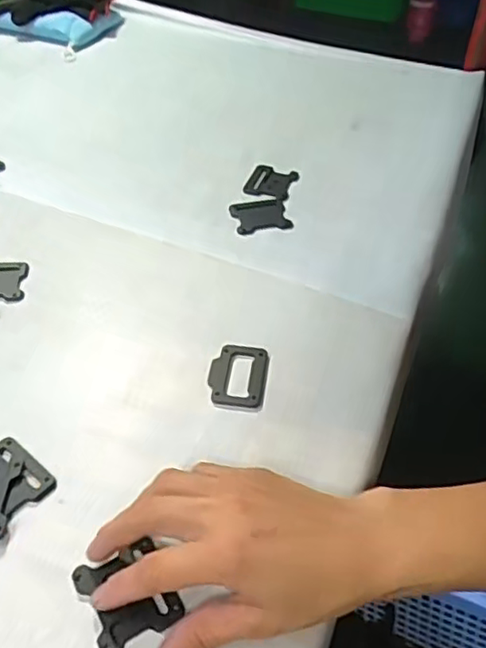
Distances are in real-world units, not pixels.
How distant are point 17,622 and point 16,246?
0.314 metres

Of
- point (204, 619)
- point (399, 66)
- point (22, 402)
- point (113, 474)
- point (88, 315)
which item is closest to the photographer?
point (204, 619)

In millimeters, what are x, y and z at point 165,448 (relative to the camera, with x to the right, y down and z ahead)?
(-49, 78, 398)

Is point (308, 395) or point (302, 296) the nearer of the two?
point (308, 395)

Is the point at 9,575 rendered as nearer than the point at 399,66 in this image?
Yes

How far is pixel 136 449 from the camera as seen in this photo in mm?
398

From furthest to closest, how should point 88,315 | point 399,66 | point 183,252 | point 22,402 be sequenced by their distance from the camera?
point 399,66 > point 183,252 > point 88,315 > point 22,402

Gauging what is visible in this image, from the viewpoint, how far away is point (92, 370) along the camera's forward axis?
0.445 m

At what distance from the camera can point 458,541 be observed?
29.9 centimetres

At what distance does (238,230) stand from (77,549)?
0.307 m

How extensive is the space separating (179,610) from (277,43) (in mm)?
797

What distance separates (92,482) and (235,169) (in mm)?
372

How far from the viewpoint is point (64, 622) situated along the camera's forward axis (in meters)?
0.324

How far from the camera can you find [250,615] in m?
0.296

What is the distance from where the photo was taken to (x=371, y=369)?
442mm

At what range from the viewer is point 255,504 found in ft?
0.997

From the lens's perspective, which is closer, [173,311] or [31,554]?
[31,554]

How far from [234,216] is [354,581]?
1.185 feet

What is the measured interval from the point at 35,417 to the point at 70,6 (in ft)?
2.269

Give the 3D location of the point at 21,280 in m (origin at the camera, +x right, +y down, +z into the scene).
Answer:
(-0.179, -0.036, 0.506)

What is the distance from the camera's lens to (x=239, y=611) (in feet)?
0.979

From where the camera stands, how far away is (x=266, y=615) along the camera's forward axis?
0.295m

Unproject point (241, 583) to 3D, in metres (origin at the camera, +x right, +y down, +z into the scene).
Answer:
(-0.001, 0.118, 0.288)
